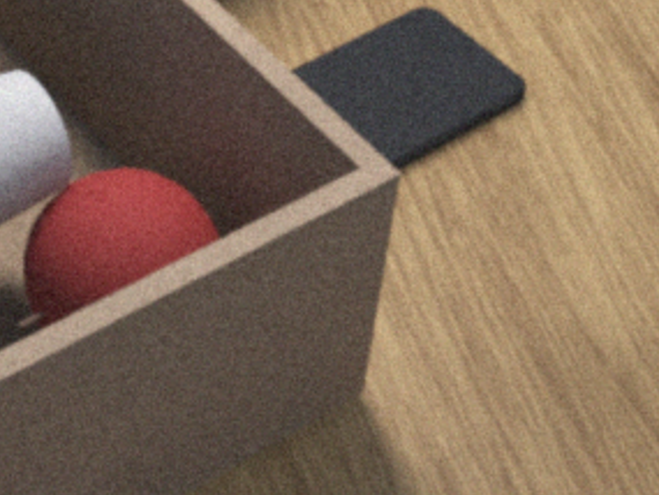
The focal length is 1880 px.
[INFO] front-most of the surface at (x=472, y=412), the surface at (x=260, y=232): The surface at (x=260, y=232).
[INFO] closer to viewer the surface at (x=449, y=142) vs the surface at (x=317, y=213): The surface at (x=317, y=213).
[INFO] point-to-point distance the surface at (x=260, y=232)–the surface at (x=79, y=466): 9.9 cm.
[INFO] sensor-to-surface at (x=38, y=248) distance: 68.0 cm.
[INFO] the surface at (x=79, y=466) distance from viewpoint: 62.9 cm.
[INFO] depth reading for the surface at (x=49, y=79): 82.1 cm.
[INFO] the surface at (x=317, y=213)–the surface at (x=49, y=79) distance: 23.8 cm.
